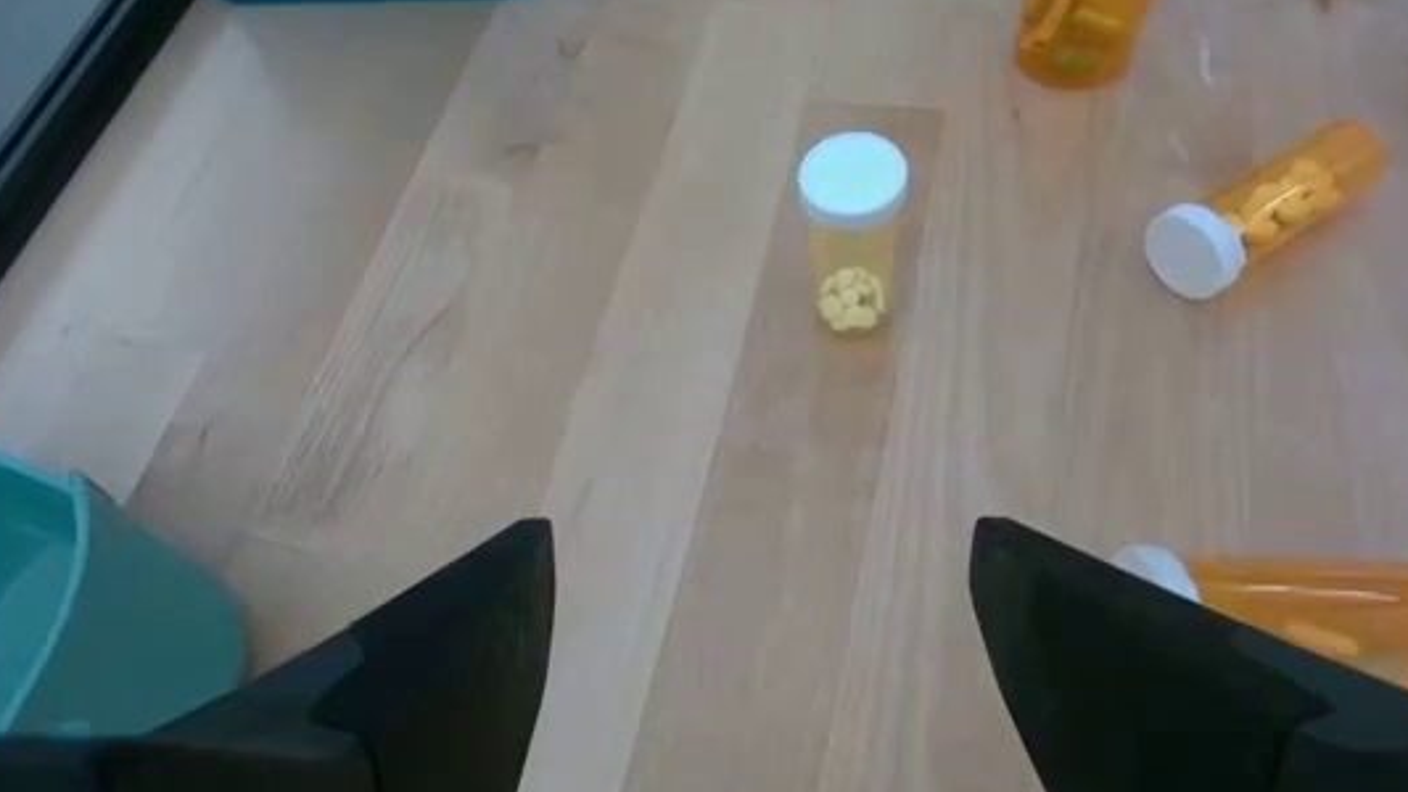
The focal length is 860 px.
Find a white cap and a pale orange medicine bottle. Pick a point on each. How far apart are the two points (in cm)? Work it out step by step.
White cap: at (854, 175), depth ≈ 20.8 cm
Pale orange medicine bottle: at (1213, 236), depth ≈ 22.3 cm
Gap in the image plane ≈ 9.9 cm
Depth gap = 22.3 − 20.8 = 1.5 cm
Total distance = √(gap in the image plane² + depth gap²) = √(9.9² + 1.5²) = 10.0 cm
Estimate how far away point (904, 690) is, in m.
0.21
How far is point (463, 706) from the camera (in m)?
0.08
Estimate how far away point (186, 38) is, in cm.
38.3
